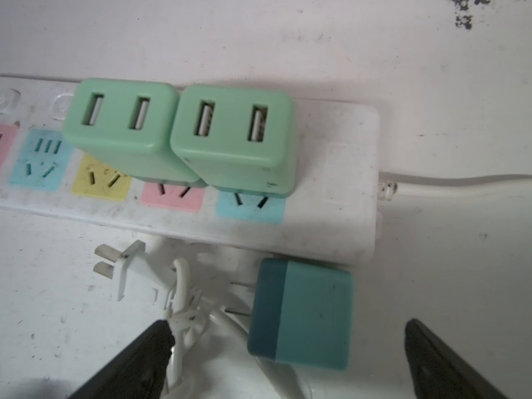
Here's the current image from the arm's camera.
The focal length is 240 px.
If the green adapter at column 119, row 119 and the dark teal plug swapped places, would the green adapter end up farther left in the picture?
no
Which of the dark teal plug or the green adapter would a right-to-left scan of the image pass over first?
the dark teal plug
